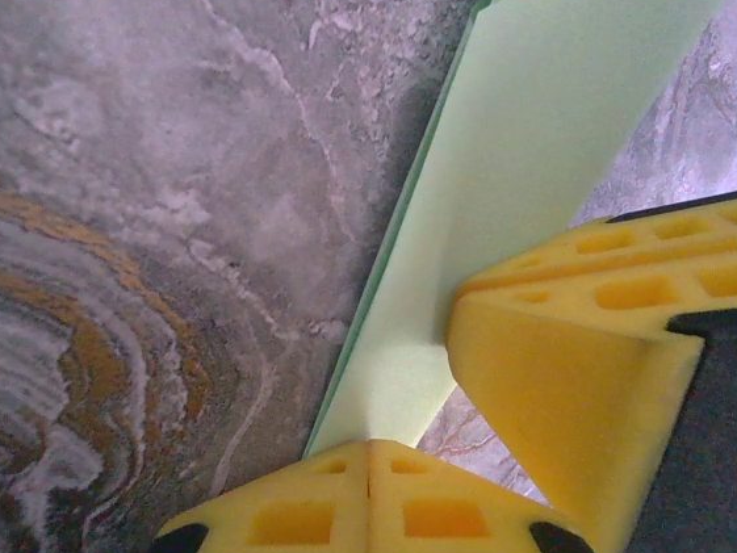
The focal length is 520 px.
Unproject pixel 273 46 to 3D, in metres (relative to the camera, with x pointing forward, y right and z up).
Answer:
(0.062, -0.012, 0.028)

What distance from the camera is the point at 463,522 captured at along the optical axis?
71 millimetres

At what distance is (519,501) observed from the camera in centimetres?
6.8

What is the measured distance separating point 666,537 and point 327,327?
0.174ft

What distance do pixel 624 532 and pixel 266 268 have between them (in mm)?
58

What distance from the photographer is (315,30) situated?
0.07 m

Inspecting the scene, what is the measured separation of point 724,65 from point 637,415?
185 mm

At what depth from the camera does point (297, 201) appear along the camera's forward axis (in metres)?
0.07

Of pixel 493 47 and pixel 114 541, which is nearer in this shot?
pixel 114 541

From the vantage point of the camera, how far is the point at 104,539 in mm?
62

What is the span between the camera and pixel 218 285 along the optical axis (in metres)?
0.07

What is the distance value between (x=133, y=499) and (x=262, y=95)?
0.174ft

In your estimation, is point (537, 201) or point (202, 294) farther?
point (537, 201)

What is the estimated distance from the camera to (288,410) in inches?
3.10

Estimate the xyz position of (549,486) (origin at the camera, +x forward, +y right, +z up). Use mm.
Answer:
(75, 26, -31)

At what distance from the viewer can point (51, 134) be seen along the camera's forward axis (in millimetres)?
48

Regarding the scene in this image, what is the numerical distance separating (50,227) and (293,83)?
33mm

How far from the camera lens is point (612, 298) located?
76 millimetres

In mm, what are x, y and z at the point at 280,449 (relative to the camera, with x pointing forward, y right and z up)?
(80, -14, -27)

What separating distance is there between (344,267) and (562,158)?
0.05m
